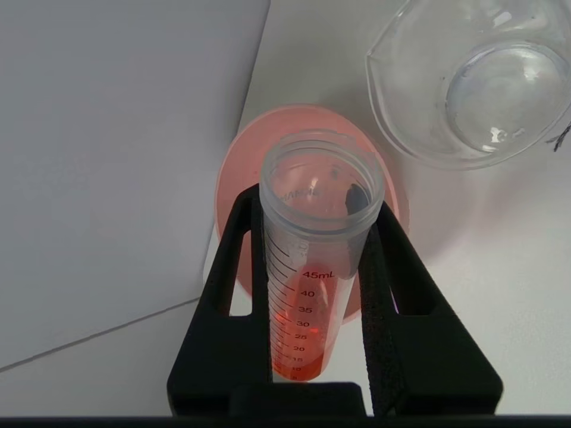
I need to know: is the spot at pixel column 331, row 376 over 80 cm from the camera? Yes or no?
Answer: no
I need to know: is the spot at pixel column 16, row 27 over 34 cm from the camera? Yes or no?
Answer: no
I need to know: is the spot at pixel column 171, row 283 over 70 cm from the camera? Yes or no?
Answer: no
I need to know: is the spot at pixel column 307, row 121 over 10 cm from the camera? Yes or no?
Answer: yes
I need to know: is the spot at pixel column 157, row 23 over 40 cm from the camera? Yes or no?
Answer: no
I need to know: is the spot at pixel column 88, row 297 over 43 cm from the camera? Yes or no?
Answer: no
